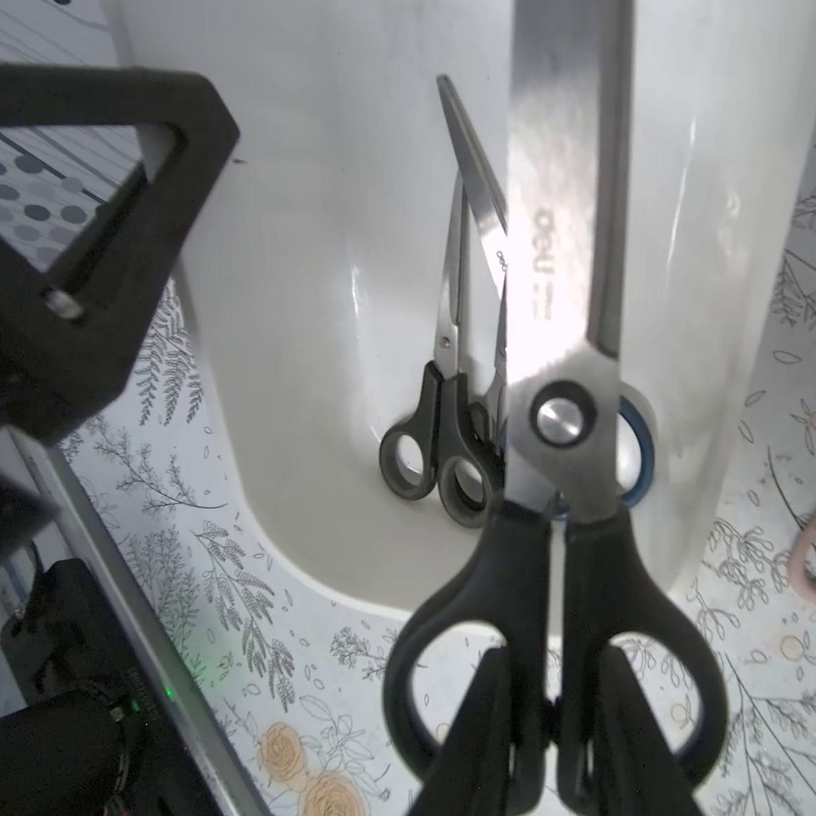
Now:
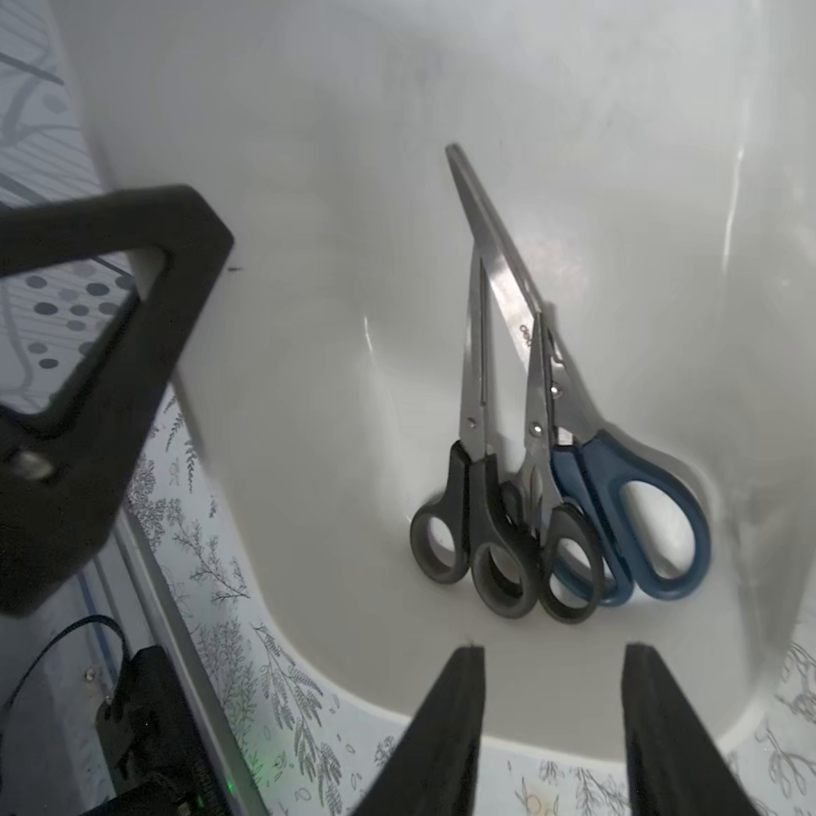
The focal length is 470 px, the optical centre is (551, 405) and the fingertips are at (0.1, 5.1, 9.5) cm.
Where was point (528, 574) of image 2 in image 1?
[491, 486]
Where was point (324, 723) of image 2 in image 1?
[275, 621]
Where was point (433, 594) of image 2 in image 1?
[398, 510]
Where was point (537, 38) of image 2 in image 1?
out of view
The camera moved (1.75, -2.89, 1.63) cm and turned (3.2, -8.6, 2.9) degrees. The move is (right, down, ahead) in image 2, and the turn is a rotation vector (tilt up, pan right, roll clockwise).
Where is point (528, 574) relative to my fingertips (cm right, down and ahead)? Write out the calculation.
Same point in image 1: (491, 486)
Lens distortion: small, but non-square pixels can throw off triangulation
Depth by eye: about 18.4 cm
Right of the camera: about -0.9 cm
Down from the camera: about 6.2 cm
Offset = (right, down, depth) - fingertips = (-0.9, 6.2, 18.4) - (0.1, 5.1, 9.5) = (-1.0, 1.1, 8.9) cm
Between the fingers? no
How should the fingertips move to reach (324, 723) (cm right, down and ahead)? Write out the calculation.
Same point in image 1: (275, 621)
Lens distortion: small, but non-square pixels can throw off triangulation
Depth by eye: about 25.6 cm
Right of the camera: about -12.5 cm
Down from the camera: about 16.2 cm
Offset = (right, down, depth) - fingertips = (-12.5, 16.2, 25.6) - (0.1, 5.1, 9.5) = (-12.6, 11.1, 16.1) cm
Between the fingers? no
